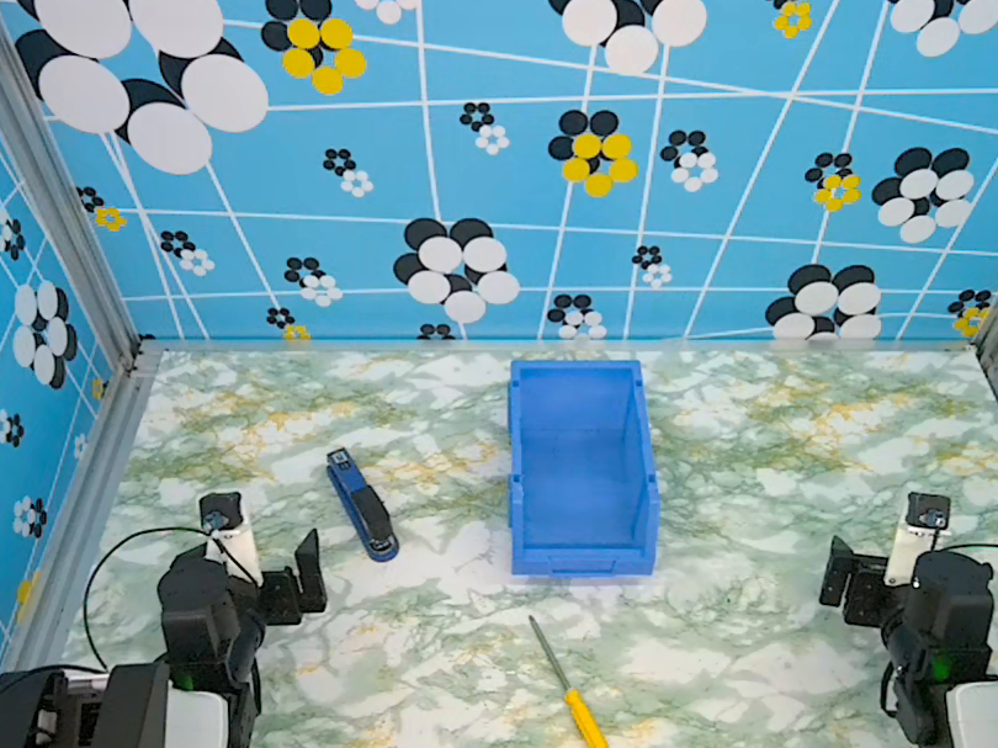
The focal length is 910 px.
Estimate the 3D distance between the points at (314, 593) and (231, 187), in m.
0.512
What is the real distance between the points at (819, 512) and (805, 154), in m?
0.412
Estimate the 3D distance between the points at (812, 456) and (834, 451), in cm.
3.0
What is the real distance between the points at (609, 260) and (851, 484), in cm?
40.6
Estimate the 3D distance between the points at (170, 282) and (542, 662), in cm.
69.3
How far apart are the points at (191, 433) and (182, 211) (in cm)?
27.1
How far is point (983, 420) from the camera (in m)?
1.144
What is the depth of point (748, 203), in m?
1.098
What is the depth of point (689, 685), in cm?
92.5
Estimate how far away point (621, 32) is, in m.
0.941
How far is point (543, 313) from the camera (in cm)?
123.4
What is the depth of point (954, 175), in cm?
105.9
